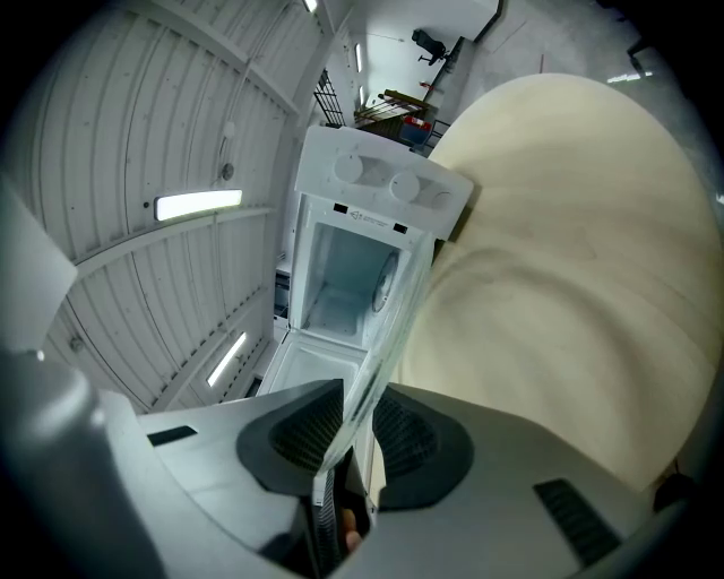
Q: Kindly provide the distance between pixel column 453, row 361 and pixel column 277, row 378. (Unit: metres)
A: Around 0.337m.
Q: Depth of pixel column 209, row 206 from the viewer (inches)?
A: Somewhere near 52.3in.
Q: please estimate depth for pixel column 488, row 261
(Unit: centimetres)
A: Depth: 16.7cm.
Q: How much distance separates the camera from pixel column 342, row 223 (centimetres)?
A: Somewhere near 27.0cm.
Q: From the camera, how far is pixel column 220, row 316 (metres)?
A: 2.534m.
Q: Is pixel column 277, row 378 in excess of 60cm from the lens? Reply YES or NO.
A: NO.
